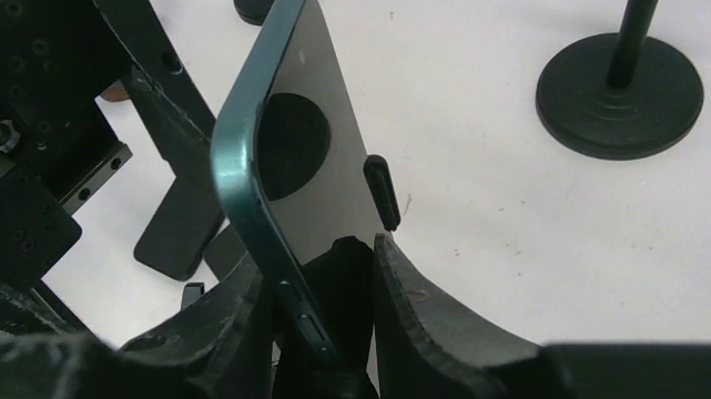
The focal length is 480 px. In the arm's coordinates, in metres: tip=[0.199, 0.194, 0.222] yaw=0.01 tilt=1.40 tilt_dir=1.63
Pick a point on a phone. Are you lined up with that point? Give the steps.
Phone: pixel (287, 144)
Where the gripper would land if it went straight down: (327, 244)
Offset right in the image ≈ 0.010 m (measured in the arm's xy plane; from this camera angle, the point appears left of the landing spot)
Offset up in the image ≈ 0.000 m
Image right, in the arm's axes = (cos(yaw), sin(yaw)) = (cos(0.01), sin(0.01)) = (1.000, 0.010)
Image up, in the arm's axes = (-sin(yaw), cos(yaw)) = (-0.010, 1.000)
Move = offset right × image right + offset up × image up = 0.010 × (1.000, 0.010) + 0.000 × (-0.010, 1.000) = (0.010, 0.000) m
New position = tip + move = (0.199, 0.194) + (0.010, 0.000) = (0.209, 0.194) m
Length of the move = √(0.010² + 0.000²) = 0.010 m
Lined up (within 0.02 m)? 0.010 < 0.02, so yes
